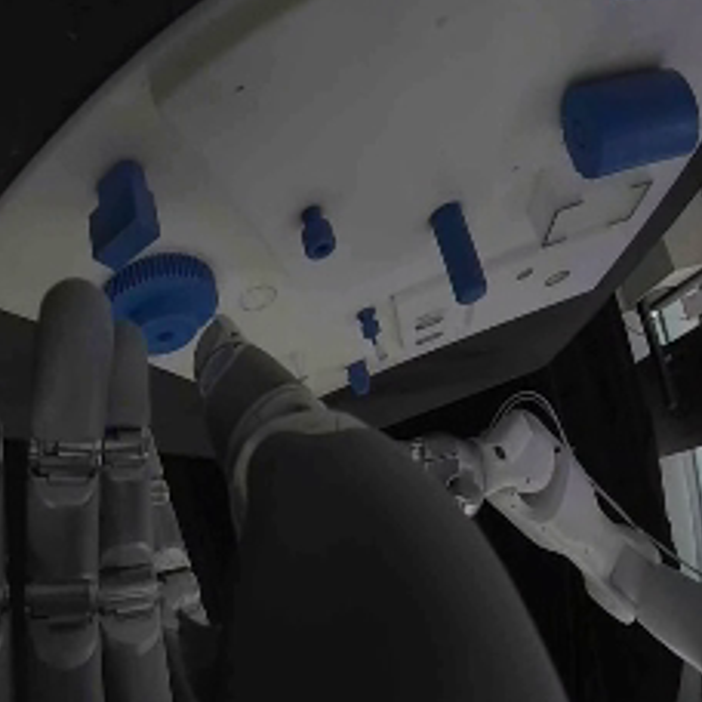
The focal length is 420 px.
Of the surface at column 10, row 281 and the surface at column 469, row 170, the more remote from the camera is the surface at column 469, row 170.
Of the surface at column 109, row 41 and the surface at column 118, row 281, the more remote from the camera is the surface at column 118, row 281.
Of the surface at column 118, row 223 and the surface at column 281, row 210, the more remote from the camera is the surface at column 281, row 210.
From where the picture was taken, the surface at column 577, row 555 is about 585 mm away.
Going straight from the surface at column 109, row 41 to the surface at column 577, row 555 covers 719 mm.
